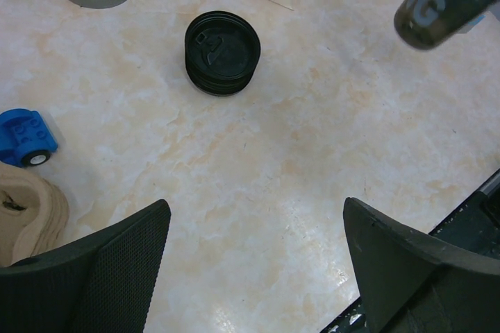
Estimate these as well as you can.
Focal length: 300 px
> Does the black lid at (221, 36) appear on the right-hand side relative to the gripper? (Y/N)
N
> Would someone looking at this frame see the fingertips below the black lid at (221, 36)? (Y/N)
Y.
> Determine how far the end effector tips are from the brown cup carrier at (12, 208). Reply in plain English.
It's 27.1 centimeters.
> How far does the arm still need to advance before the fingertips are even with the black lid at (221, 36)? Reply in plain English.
28.6 centimeters in the pointing direction.
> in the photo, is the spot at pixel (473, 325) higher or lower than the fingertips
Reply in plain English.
The spot at pixel (473, 325) is lower in the photo.
